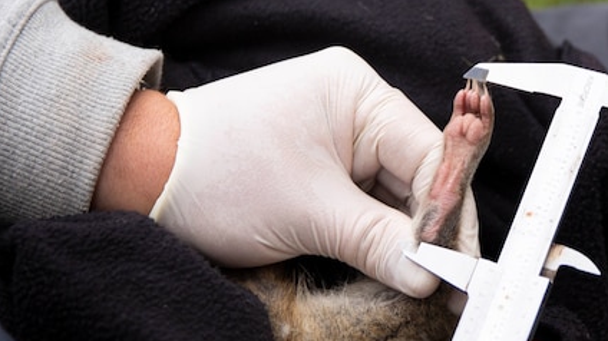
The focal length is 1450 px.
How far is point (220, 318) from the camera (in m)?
0.69
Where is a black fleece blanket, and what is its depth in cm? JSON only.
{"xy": [245, 19], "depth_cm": 79.9}
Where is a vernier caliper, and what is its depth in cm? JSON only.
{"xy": [531, 227], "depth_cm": 69.4}
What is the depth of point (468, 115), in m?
0.72
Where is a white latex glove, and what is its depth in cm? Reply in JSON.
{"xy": [304, 169], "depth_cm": 73.7}
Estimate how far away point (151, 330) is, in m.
0.68
